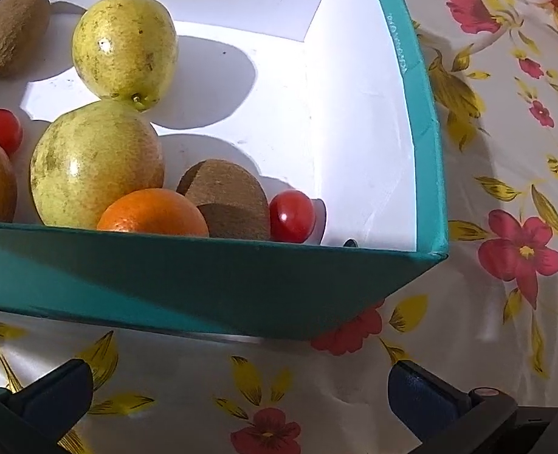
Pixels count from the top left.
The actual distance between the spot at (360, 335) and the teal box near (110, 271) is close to 0.130 metres.
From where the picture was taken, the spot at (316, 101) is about 0.271 metres away.
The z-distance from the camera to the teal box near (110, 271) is 0.119 metres.
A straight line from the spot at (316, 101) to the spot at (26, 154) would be 0.171 metres long.
